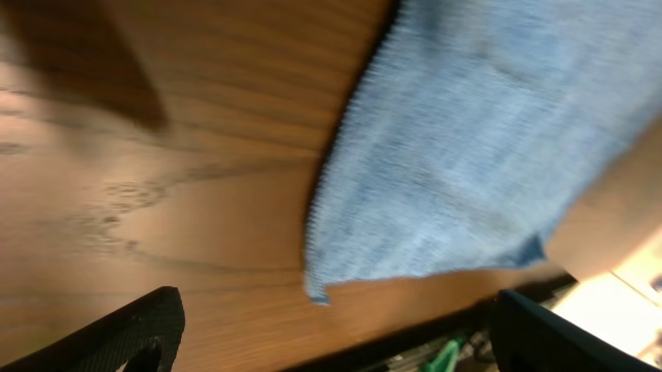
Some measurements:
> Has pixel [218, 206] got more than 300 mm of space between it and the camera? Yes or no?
no
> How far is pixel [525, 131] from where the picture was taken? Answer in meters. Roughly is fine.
0.22 m
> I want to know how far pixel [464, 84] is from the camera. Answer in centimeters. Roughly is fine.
17 cm
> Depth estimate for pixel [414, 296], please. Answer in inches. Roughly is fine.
12 in
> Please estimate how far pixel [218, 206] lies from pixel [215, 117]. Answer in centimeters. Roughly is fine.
4 cm
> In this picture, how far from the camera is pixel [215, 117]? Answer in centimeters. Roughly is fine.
12 cm
